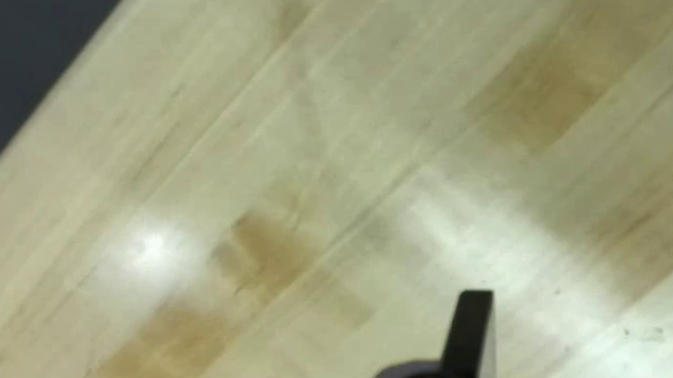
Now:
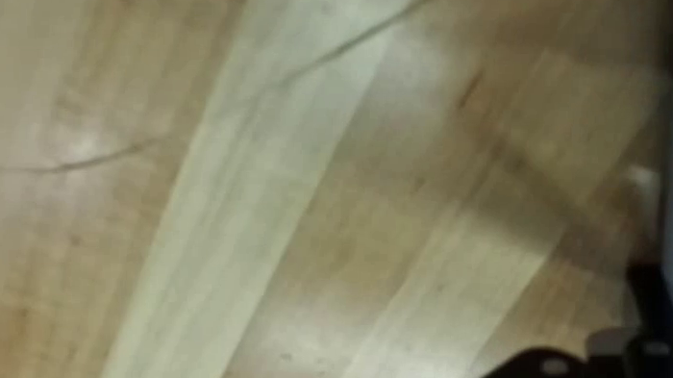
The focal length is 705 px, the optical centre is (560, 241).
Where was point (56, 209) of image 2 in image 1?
out of view
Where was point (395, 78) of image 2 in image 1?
out of view
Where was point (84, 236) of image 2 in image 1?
out of view
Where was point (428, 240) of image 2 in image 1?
out of view
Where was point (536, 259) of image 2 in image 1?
out of view
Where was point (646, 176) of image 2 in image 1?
out of view
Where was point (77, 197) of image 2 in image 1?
out of view
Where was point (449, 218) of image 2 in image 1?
out of view
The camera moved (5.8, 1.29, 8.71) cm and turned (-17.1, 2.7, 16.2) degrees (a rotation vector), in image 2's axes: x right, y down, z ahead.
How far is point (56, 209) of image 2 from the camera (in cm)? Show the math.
Match in image 1: out of view, so can't triangulate
Depth ≈ 16.1 cm
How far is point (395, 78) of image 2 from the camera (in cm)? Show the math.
Match in image 1: out of view, so can't triangulate
Depth ≈ 14.6 cm
